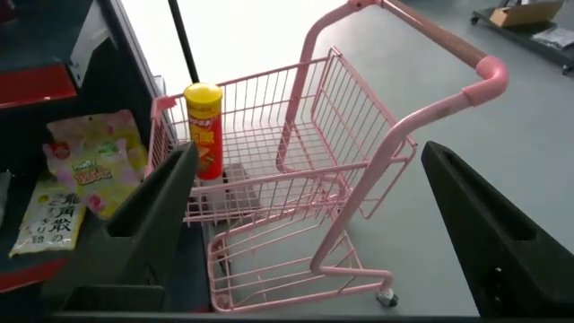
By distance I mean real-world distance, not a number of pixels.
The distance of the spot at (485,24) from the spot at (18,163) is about 11.0 feet.
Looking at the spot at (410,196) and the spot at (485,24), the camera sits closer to the spot at (410,196).
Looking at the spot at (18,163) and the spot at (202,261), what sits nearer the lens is the spot at (18,163).
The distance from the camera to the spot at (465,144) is 5.4 feet.
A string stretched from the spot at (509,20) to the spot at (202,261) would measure 9.6 feet.
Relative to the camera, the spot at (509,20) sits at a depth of 7.8 feet.
